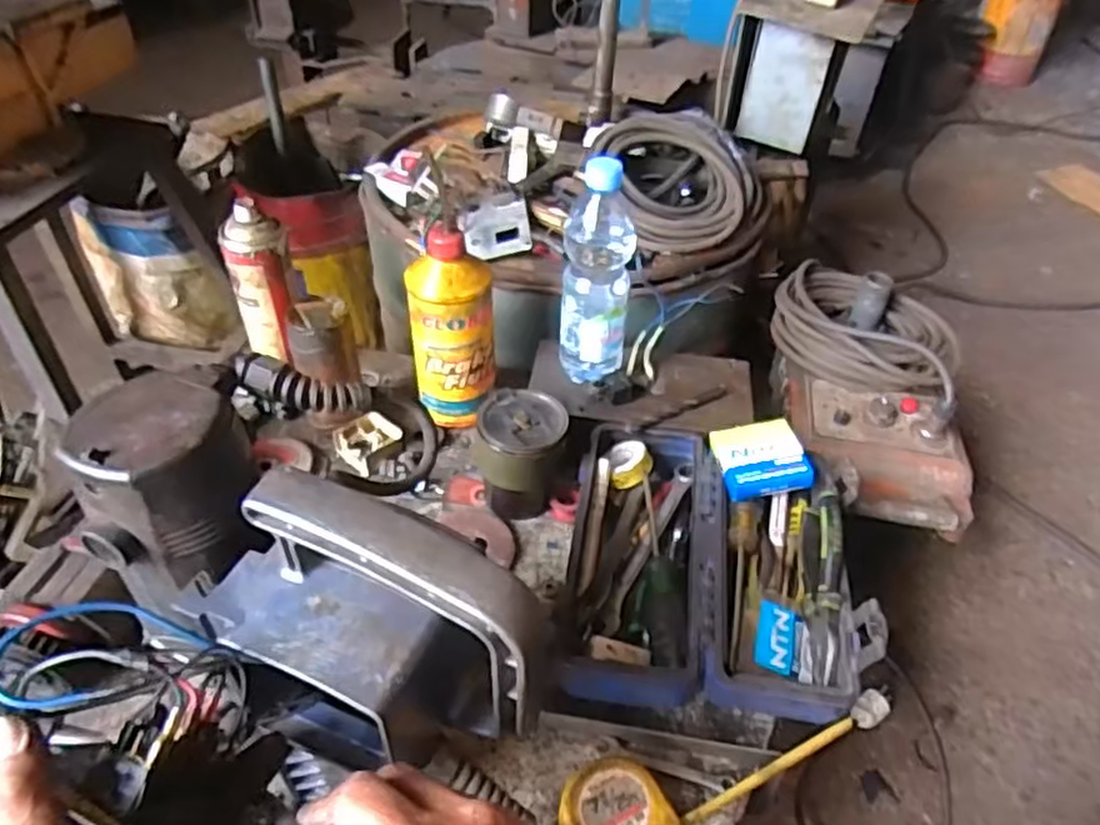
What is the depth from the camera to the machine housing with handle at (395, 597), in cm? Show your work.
Edge pixels: (242, 506), (537, 716)
Physical span parallel to the image plane ≈ 18.8 cm
Span in the image = sqrt((537 - 242)^2 + (716 - 506)^2) = 362 px
Focal length ≈ 760 px
Distance from the camera = focal length * physical span / span in the image = 760 * 18.8 / 362 = 39.5 cm
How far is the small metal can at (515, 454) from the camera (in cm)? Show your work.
Edge pixels: (521, 389), (521, 519)
Physical span parallel to the image plane ≈ 12.9 cm
Span in the image = 519 - 389 = 130 px
Distance from the camera = focal length * physical span / span in the image = 760 * 12.9 / 130 = 75.4 cm
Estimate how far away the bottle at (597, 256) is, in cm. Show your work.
Edge pixels: (603, 155), (593, 384)
Physical span parallel to the image plane ≈ 22.4 cm
Span in the image = sqrt((603 - 593)^2 + (384 - 155)^2) = 229 px
Distance from the camera = focal length * physical span / span in the image = 760 * 22.4 / 229 = 74.3 cm
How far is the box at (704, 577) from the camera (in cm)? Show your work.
Edge pixels: (559, 669), (859, 672)
Physical span parallel to the image plane ≈ 26.7 cm
Span in the image = sqrt((859 - 559)^2 + (672 - 669)^2) = 300 px
Distance from the camera = focal length * physical span / span in the image = 760 * 26.7 / 300 = 67.6 cm
